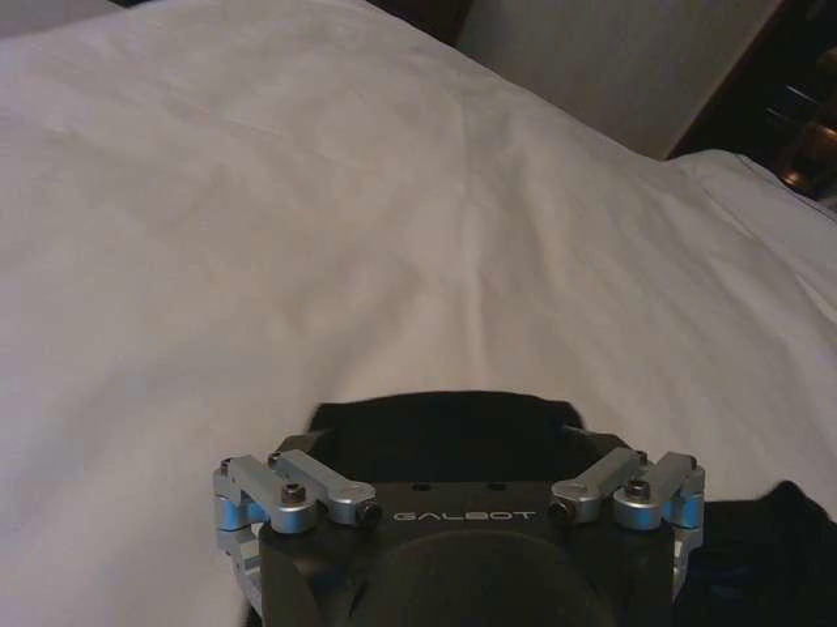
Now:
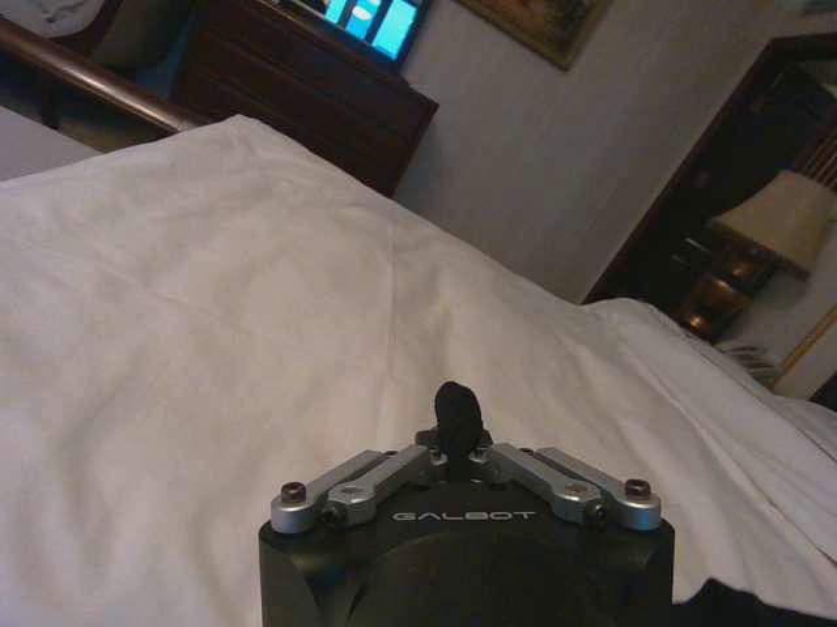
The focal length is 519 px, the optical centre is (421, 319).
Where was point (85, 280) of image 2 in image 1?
[157, 104]
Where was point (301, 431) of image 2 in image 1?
[387, 244]
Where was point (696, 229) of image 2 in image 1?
[803, 72]
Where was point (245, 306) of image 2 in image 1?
[316, 135]
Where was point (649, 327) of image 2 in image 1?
[741, 178]
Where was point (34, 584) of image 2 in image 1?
[162, 343]
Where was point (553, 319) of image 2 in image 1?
[634, 168]
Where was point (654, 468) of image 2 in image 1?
[750, 304]
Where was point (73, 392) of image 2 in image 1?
[165, 196]
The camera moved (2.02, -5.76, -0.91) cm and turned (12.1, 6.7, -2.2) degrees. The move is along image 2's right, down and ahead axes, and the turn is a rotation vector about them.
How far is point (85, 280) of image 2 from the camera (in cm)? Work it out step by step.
In image 1: (157, 104)
Lens distortion: small
Without the rotation = (157, 104) rotated by (-12.1, -6.7, 2.2) degrees = (103, 203)
Shift in y = 203 - 280 = -77 px
Pixels from centre = 203 - 319 = -116 px
Depth = (focal length × move down - pixels from centre × move ahead) / shift = (519 × (-5.76) - (-116) × (-0.91)) / (-77) = (-2989.44 - 105.56) / (-77) = -3095 / (-77) = 40.2 cm
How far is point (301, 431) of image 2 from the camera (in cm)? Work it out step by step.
In image 1: (387, 244)
Lens distortion: small
Without the rotation = (387, 244) rotated by (-12.1, -6.7, 2.2) degrees = (326, 352)
Shift in y = 352 - 431 = -79 px
Pixels from centre = 352 - 319 = 33 px
Depth = (focal length × move down - pixels from centre × move ahead) / shift = (519 × (-5.76) - 33 × (-0.91)) / (-79) = (-2989.44 - (-30.03)) / (-79) = -2959.41 / (-79) = 37.5 cm
